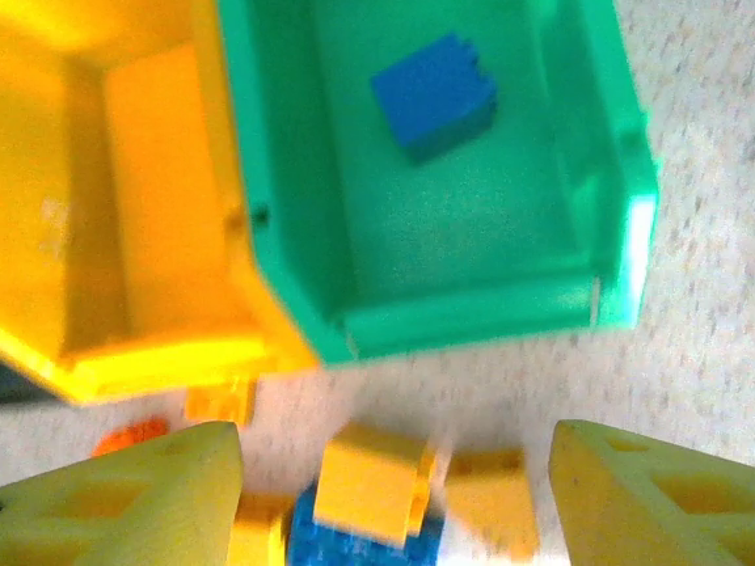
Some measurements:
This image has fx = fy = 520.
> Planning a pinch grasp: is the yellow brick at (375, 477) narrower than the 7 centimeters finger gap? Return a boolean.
true
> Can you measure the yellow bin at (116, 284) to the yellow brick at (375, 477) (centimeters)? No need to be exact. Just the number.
16
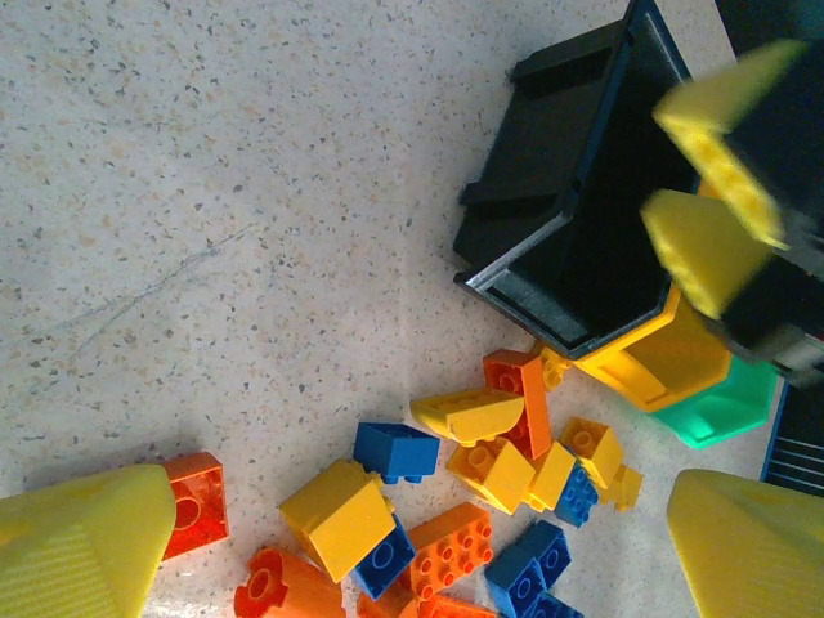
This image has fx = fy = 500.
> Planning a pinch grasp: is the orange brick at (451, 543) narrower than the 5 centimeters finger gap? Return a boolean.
true
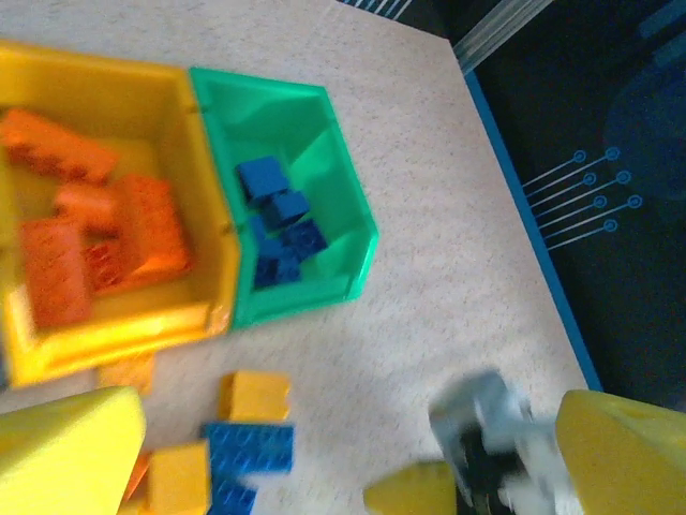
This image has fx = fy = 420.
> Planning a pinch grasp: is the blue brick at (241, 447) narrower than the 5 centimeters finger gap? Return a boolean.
true
